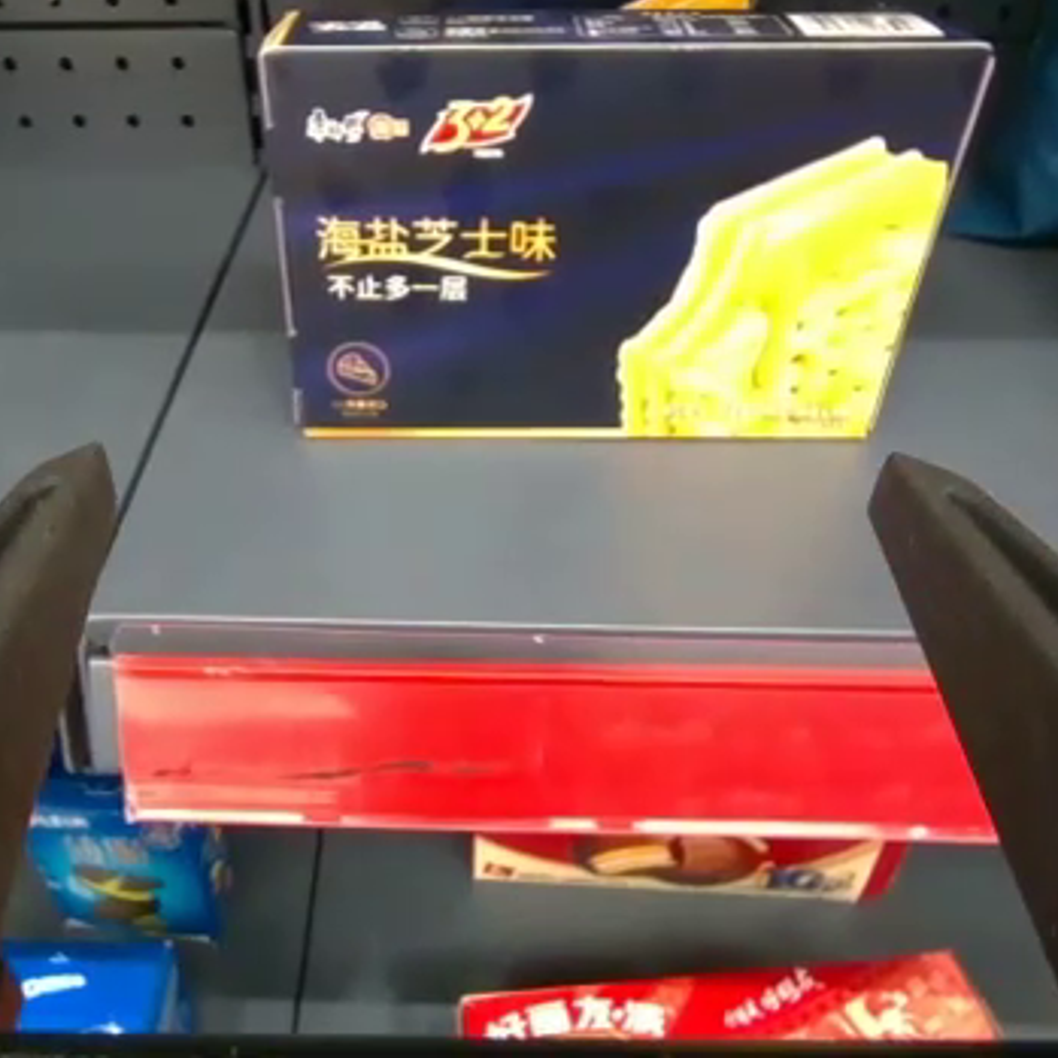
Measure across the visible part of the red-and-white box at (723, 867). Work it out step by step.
Physical size ≈ 26.3 cm
Opposite edges: (473, 861), (895, 872)
Apparent size = √((895 - 473)² + (872 - 861)²) = 422 px
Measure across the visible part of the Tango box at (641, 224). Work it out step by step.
Physical size ≈ 16.9 cm
Opposite edges: (280, 224), (938, 224)
Apparent size = 938 - 280 = 658 px
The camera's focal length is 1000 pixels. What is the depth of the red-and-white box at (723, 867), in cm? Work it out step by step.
Depth = focal length · physical size / apparent size = 1000 · 26.3 / 422 = 62.3 cm
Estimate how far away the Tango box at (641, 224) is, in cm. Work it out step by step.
Depth = focal length · physical size / apparent size = 1000 · 16.9 / 658 = 25.7 cm
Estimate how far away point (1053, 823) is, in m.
0.09
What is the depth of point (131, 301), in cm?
36.0
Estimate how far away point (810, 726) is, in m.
0.23
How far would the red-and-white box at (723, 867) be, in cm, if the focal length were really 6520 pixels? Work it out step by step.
Depth = focal length · physical size / apparent size = 6520 · 26.3 / 422 = 406.3 cm
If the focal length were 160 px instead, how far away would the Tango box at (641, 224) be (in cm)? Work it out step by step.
Depth = focal length · physical size / apparent size = 160 · 16.9 / 658 = 4.1 cm
